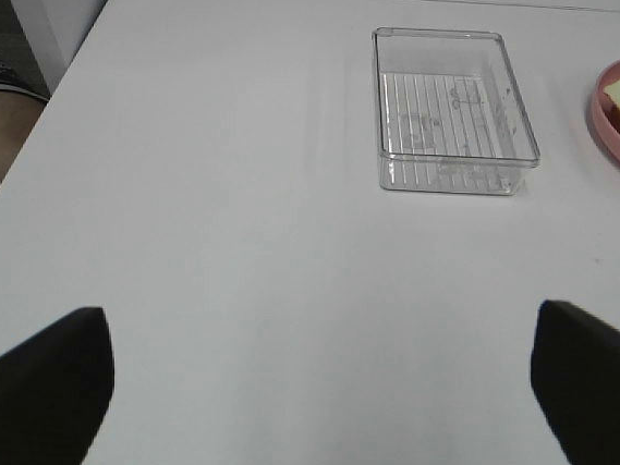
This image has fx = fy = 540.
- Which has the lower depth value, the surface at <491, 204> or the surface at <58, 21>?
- the surface at <491, 204>
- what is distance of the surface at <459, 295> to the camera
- about 414 millimetres
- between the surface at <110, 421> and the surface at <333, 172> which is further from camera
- the surface at <333, 172>
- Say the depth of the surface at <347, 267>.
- about 425 millimetres
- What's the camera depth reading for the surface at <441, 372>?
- about 375 millimetres
